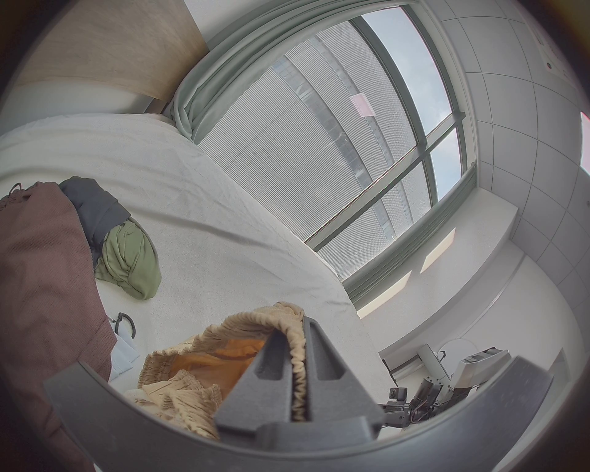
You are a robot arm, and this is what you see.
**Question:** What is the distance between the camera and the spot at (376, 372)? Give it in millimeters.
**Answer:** I'd estimate 646 mm.

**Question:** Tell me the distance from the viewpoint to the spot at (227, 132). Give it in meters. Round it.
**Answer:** That's 0.93 m.

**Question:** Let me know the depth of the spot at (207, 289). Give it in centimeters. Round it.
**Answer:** 31 cm from the camera.

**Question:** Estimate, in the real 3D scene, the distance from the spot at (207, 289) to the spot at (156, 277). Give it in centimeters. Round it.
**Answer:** Straight line: 12 cm.

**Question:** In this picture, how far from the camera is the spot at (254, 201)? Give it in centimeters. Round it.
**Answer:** Its depth is about 107 cm.

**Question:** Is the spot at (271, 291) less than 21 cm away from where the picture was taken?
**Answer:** No

